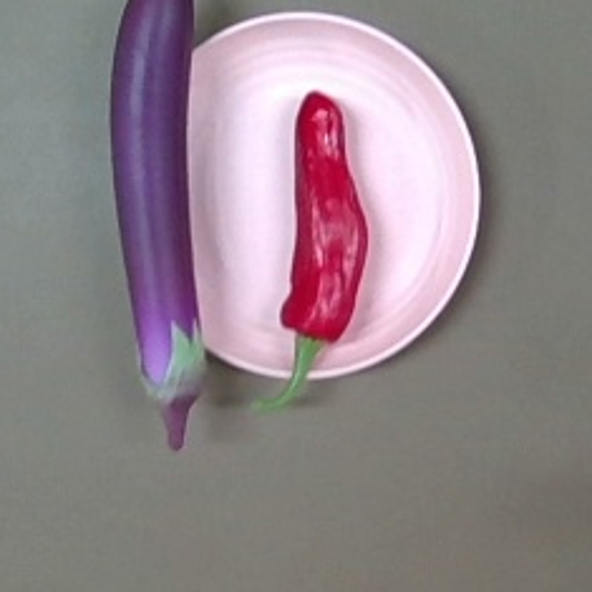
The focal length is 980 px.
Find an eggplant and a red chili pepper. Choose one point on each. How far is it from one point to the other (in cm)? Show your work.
Eggplant: at (149, 81), depth ≈ 49.1 cm
Red chili pepper: at (331, 222), depth ≈ 53.1 cm
Difference in the image plane ≈ 11.1 cm
Depth difference = 53.1 − 49.1 = 4.0 cm
Straight-line distance = √(difference in the image plane² + depth difference²) = √(11.1² + 4.0²) = 11.8 cm
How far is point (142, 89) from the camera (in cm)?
49.2
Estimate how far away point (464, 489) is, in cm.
58.5
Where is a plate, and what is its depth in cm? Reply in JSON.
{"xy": [409, 139], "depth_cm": 54.7}
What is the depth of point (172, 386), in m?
0.541
